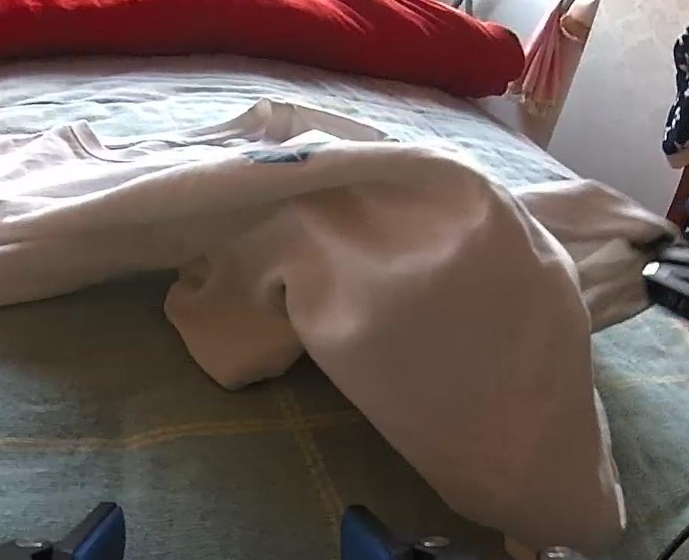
What is the direct line distance between the spot at (x=548, y=15) and the spot at (x=426, y=377) in centimeters? Roughly is fine. Write numbers in words.
two hundred thirty-one centimetres
How far away from the viewer does the spot at (x=426, y=377) sit in centimeters? Roughly is fine. Write numbers in words.
sixteen centimetres
Depth to the spot at (x=429, y=218), please. Give it in centimeters. Roughly is fine. Write numbers in words.
seventeen centimetres
Compared with the spot at (x=339, y=9), is the spot at (x=407, y=419) closer to the camera?
yes
I need to know: is the spot at (x=398, y=513) over 10 centimetres from the camera?
yes
